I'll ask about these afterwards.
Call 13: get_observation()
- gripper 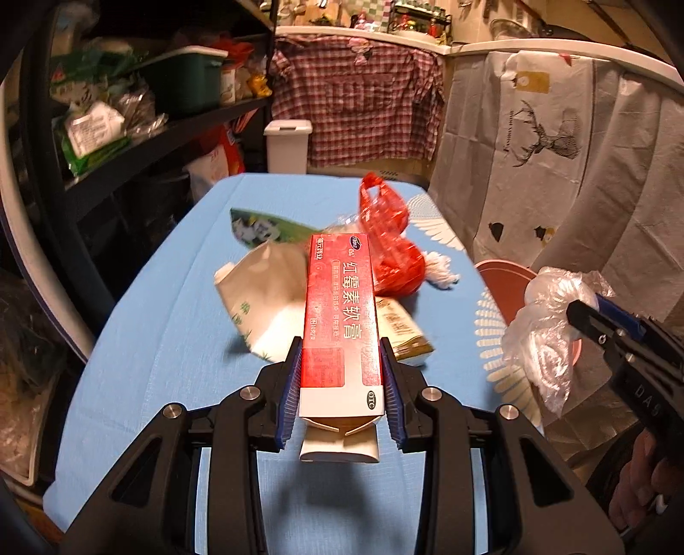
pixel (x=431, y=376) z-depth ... 22 cm.
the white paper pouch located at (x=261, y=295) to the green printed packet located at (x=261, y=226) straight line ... 7 cm.
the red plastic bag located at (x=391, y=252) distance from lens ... 25 cm.
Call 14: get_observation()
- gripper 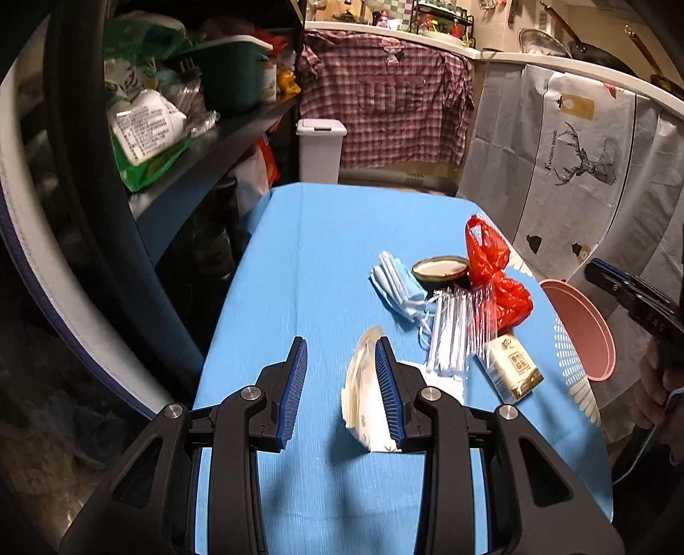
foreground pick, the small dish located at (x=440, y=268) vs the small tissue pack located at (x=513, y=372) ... The small tissue pack.
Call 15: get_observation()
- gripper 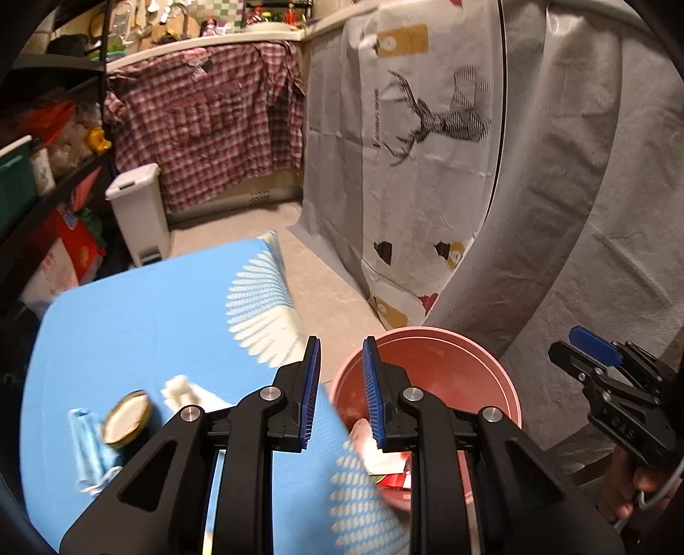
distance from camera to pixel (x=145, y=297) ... 31 cm.
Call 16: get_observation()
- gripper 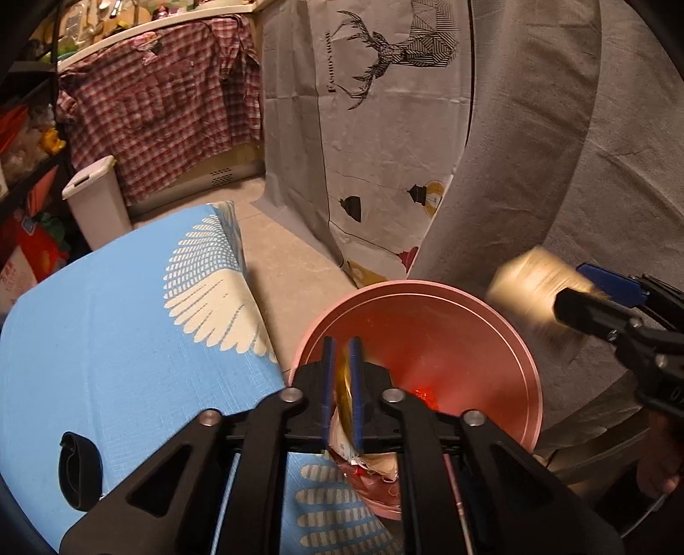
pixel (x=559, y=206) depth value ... 21 cm.
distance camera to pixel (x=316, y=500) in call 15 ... 16 cm.
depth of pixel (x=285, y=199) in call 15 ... 125 cm.
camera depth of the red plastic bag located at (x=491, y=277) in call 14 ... 27 cm.
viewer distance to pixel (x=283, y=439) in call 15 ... 6 cm.
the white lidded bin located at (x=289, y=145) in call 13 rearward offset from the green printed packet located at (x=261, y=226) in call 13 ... 71 cm.
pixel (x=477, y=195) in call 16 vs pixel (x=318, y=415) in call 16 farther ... Pixel (x=477, y=195) in call 16.
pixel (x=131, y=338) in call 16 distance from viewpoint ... 18 cm.
